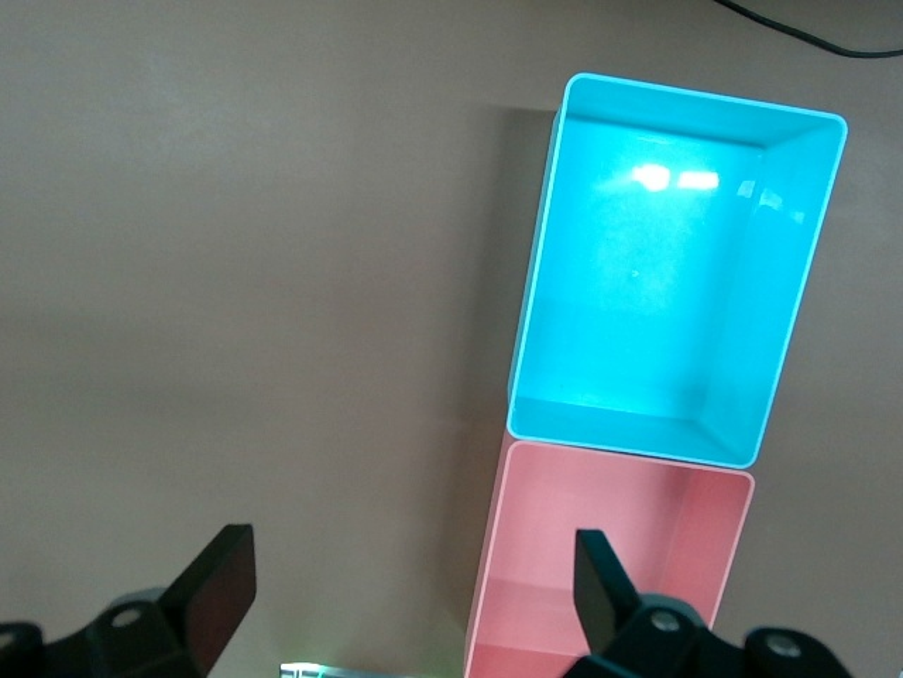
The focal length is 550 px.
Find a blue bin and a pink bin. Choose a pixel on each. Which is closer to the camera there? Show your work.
Blue bin: pixel (685, 201), depth ≈ 56.3 cm
Pink bin: pixel (669, 516), depth ≈ 63.1 cm
Compare the depths: 56.3 < 63.1
Closer: blue bin
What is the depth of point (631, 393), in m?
0.61
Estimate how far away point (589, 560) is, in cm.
13.0
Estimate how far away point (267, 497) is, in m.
0.63
